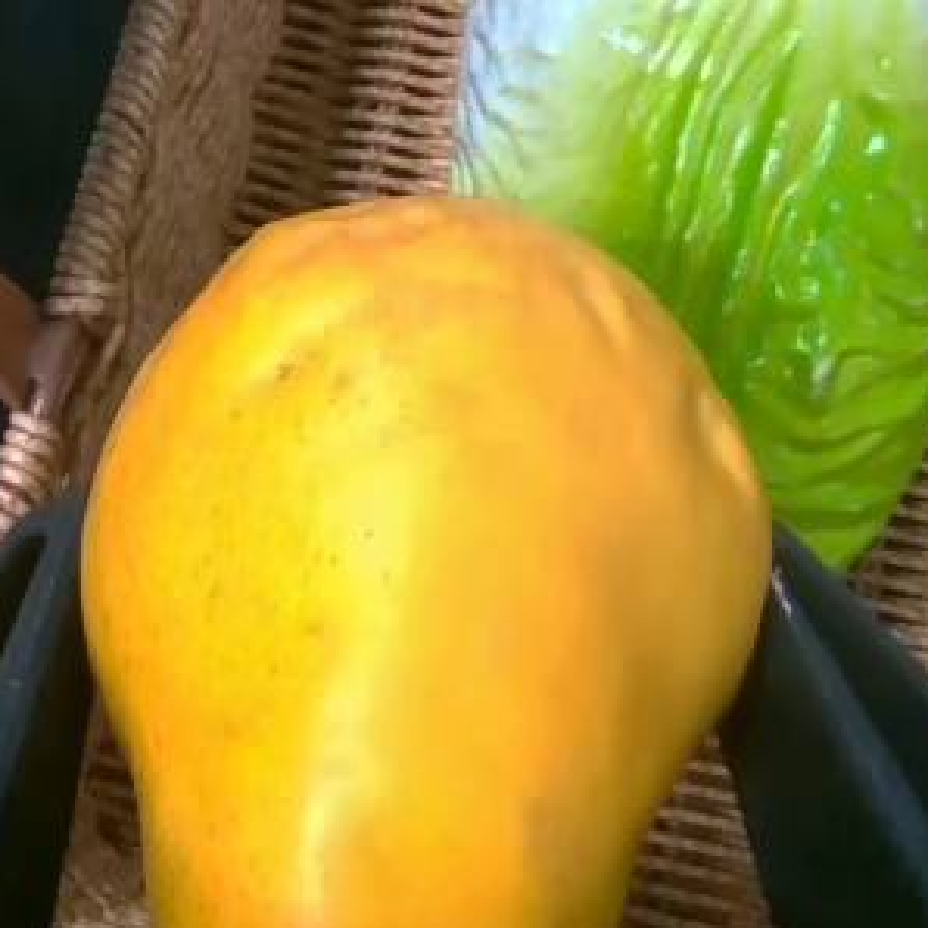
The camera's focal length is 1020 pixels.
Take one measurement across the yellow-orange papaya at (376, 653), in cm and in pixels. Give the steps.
Real size ~ 5.8 cm
Edges: (88, 653), (748, 653)
Size in the image = 748 - 88 = 660 px
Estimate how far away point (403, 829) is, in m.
0.07
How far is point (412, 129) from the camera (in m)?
0.23
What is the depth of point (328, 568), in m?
0.07
